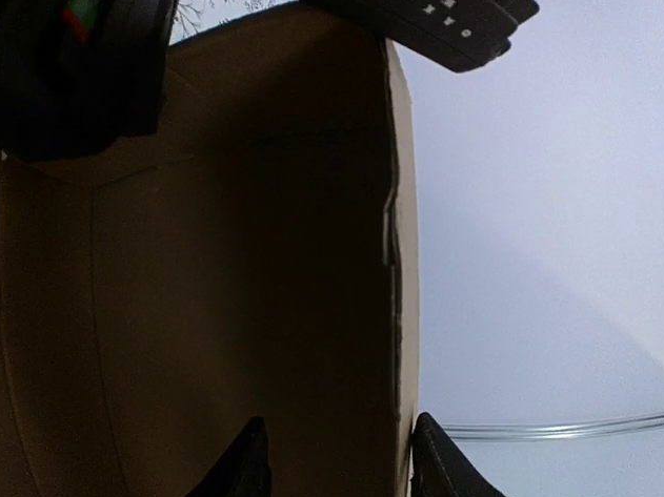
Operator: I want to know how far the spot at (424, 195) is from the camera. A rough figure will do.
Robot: 649 mm
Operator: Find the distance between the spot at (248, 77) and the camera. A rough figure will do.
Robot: 91 mm
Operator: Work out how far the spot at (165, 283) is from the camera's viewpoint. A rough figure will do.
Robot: 148 mm
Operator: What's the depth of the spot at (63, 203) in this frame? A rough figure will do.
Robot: 143 mm
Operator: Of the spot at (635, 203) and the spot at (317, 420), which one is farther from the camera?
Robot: the spot at (635, 203)
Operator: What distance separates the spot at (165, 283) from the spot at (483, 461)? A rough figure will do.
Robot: 819 mm
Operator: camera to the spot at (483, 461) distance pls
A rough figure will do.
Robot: 670 mm
